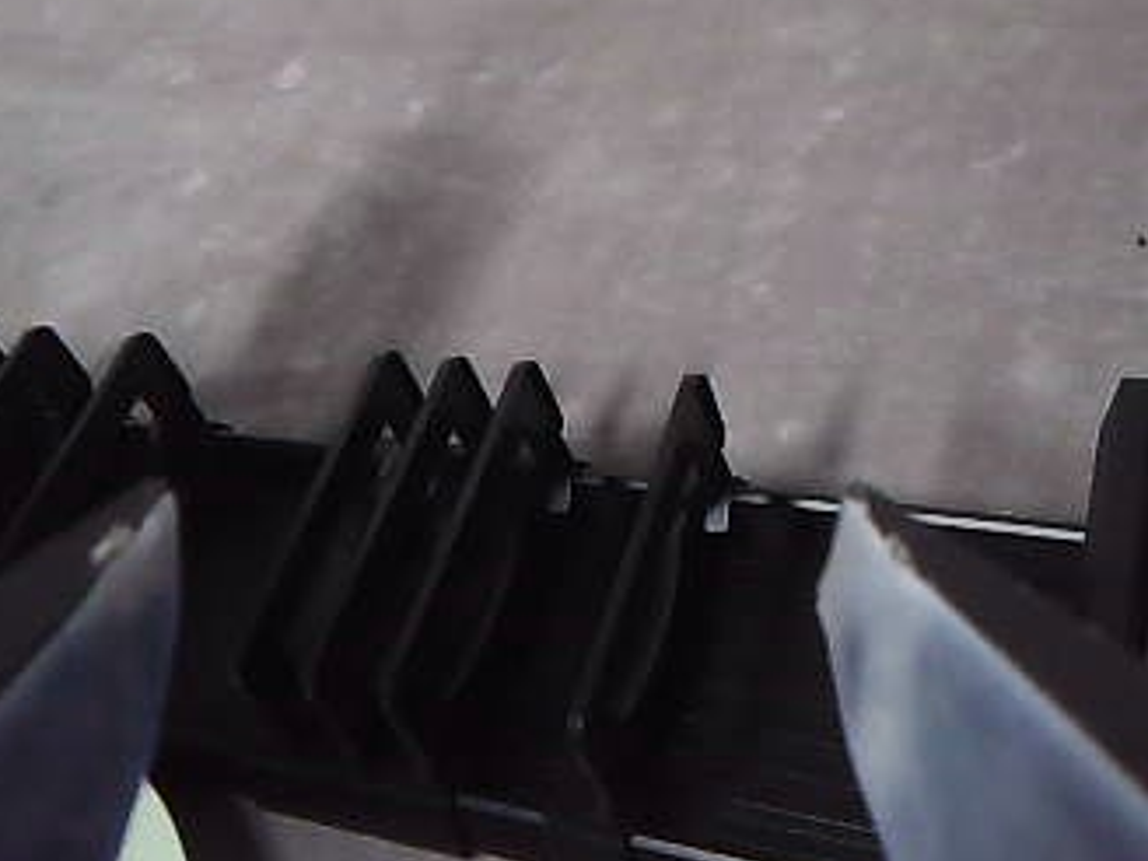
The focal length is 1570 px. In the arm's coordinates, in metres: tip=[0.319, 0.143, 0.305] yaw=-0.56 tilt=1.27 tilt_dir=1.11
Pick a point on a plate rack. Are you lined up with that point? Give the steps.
Plate rack: at (516, 649)
Spot straight below the gripper: below the picture
Error right in the picture ≈ -0.082 m
Error up in the picture ≈ 0.198 m
Picture right, in the arm's axes = (cos(yaw), sin(yaw)) = (cos(-0.56), sin(-0.56)) = (0.847, -0.531)
Picture up, in the arm's axes = (-sin(yaw), cos(yaw)) = (0.531, 0.847)
Move = error right · picture right + error up · picture up = -0.082 · (0.847, -0.531) + 0.198 · (0.531, 0.847) = (0.036, 0.211) m
Goal = tip + move = (0.319, 0.143) + (0.036, 0.211) = (0.355, 0.354) m
Distance to move = √(0.036² + 0.211²) = 0.214 m
Lined up (within 0.02 m)? 0.214 ≥ 0.02, so no
